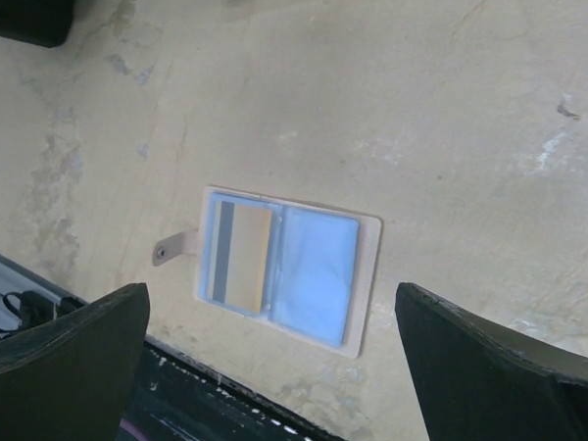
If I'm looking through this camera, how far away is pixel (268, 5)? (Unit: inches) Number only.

13.1

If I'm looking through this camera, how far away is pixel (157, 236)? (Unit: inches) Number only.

16.0

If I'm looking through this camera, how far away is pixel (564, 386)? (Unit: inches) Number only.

2.6

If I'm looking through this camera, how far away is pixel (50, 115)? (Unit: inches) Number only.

19.0

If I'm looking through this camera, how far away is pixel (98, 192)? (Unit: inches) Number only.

17.6

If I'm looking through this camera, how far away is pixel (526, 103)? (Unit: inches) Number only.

10.0

